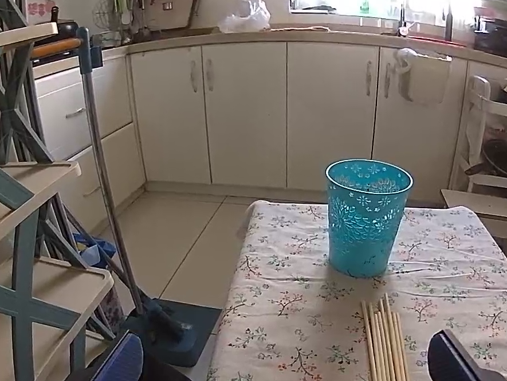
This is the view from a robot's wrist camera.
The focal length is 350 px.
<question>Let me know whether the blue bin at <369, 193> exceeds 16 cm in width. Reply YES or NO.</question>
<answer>NO</answer>
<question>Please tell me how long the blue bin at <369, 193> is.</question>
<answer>It comes to about 19.7 cm.</answer>
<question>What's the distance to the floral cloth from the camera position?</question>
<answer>Estimated at 40.1 cm.</answer>
